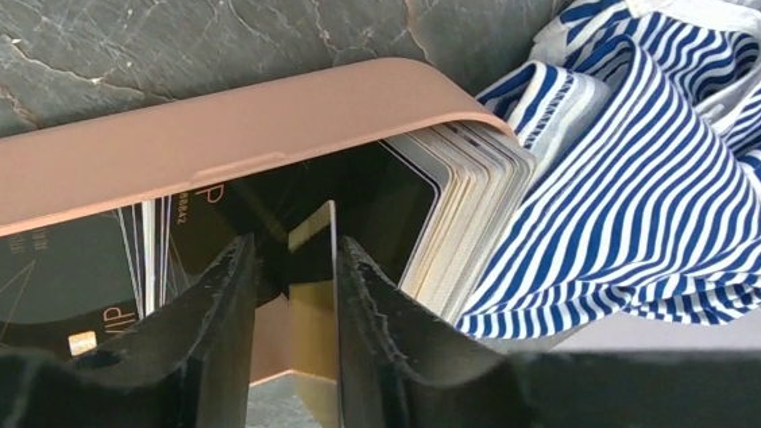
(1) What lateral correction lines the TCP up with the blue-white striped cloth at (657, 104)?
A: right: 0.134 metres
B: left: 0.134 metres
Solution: A: right: 0.134 metres
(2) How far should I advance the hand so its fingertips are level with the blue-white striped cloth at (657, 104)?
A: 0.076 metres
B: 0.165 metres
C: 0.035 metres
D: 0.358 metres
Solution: A: 0.076 metres
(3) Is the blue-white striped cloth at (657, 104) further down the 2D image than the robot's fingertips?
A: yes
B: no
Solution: B: no
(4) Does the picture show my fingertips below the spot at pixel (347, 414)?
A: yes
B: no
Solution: B: no
